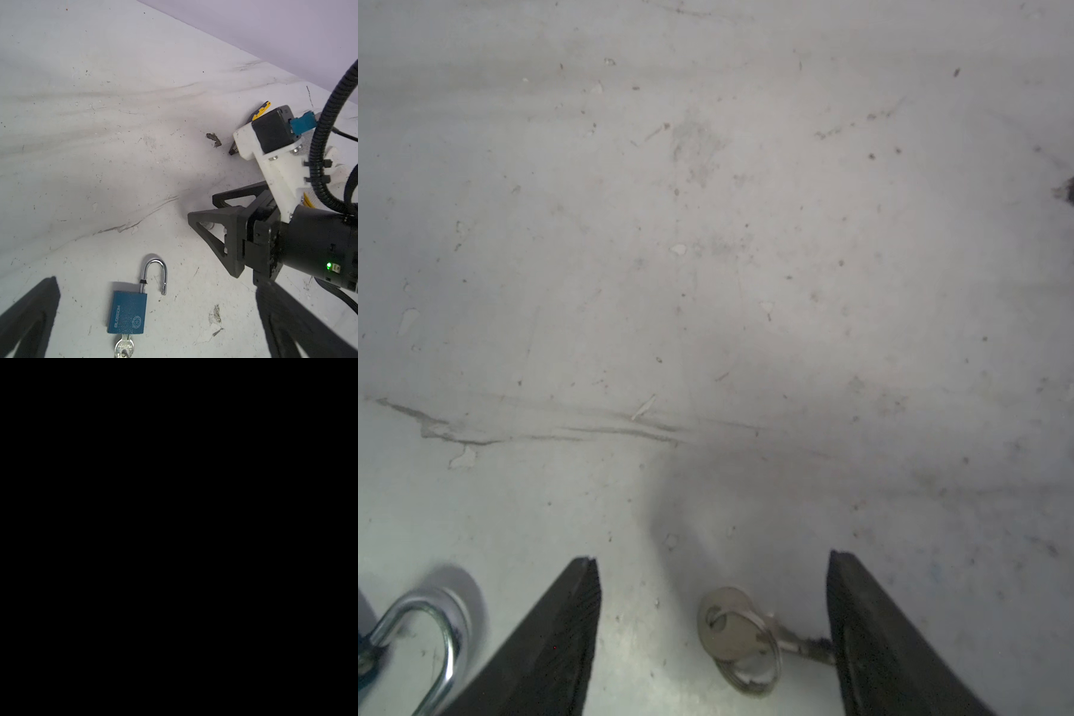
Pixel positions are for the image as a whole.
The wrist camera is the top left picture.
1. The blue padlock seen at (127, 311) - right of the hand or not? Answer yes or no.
no
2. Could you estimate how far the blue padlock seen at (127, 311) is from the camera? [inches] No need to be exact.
8 inches
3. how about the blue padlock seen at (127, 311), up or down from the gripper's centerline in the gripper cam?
down
